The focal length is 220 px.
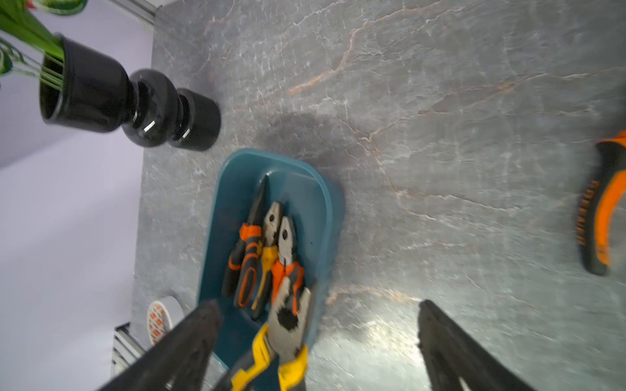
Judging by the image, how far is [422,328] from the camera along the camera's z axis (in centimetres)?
9.0

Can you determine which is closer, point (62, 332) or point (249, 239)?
point (249, 239)

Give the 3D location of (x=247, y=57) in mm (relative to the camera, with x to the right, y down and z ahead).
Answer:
(-106, -195, 347)

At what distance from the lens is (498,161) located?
195mm

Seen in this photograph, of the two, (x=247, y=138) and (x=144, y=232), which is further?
(x=144, y=232)

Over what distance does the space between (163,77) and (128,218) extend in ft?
1.27

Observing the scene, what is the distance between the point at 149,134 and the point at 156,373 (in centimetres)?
32.5

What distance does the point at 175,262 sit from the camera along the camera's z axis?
1.415 feet

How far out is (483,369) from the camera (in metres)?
0.06

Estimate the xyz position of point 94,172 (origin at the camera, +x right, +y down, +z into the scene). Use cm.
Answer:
(-47.4, -3.5, 47.0)

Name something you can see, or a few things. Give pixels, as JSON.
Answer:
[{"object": "yellow-and-black pliers", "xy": [287, 322]}]

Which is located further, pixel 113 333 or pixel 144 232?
pixel 113 333

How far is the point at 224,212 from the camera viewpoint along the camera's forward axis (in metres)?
0.29

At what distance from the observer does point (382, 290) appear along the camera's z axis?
0.24 metres

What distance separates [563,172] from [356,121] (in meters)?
0.18

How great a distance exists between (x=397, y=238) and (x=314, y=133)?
0.16m

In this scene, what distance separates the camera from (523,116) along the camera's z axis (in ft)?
0.61

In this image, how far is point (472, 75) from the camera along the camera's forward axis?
8.10 inches
